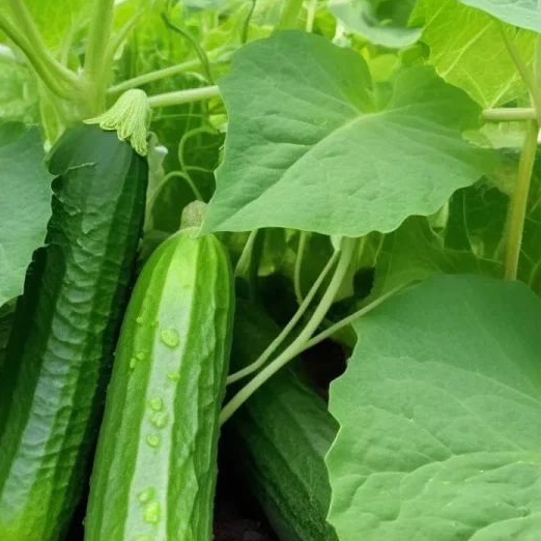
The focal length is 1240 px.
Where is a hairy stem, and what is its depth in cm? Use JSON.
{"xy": [302, 335], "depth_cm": 50.0}
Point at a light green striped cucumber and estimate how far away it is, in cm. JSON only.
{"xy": [155, 493], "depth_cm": 44.1}
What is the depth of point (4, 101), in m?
0.654
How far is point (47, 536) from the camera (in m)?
0.474
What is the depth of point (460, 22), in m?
0.517
